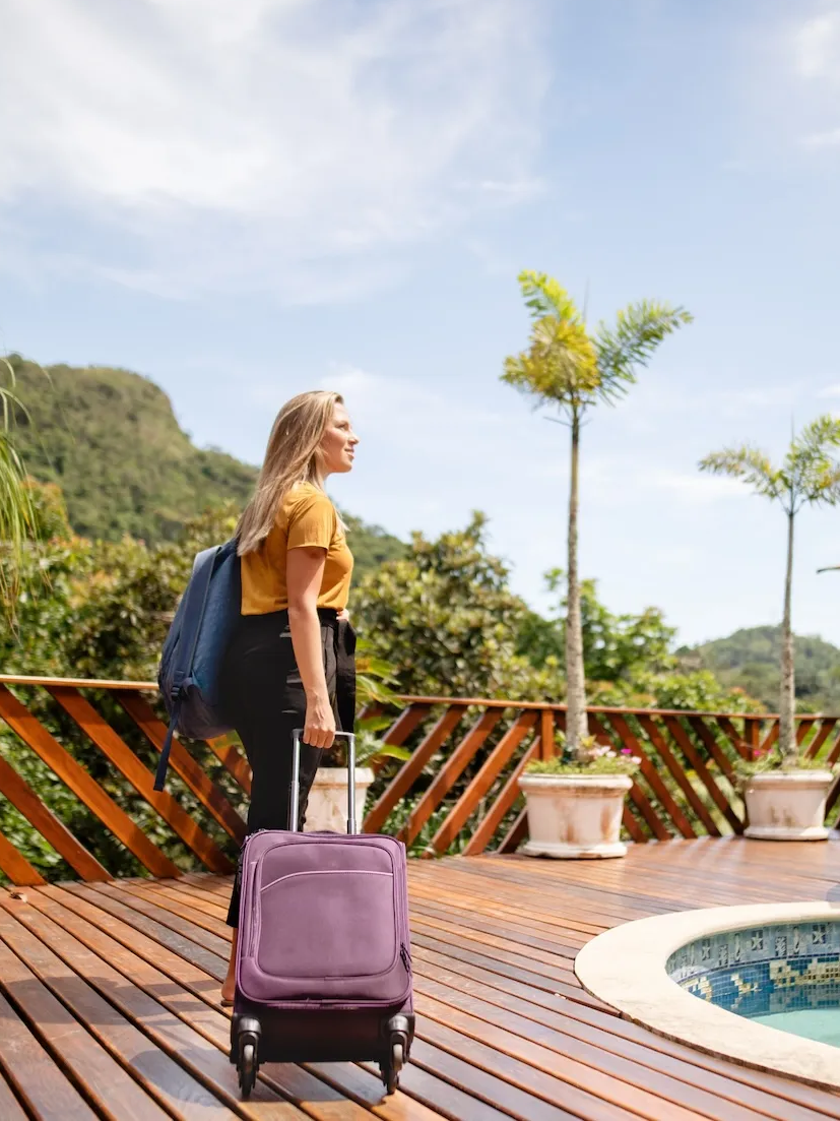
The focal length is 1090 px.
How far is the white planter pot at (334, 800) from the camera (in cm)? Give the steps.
Edges: (303, 830), (371, 770)
Real size ≈ 40.7 cm
Apparent size = √((371 - 303)² + (830 - 770)²) = 91 px
Depth = focal length × real size / apparent size = 1090 × 40.7 / 91 = 487.5 cm
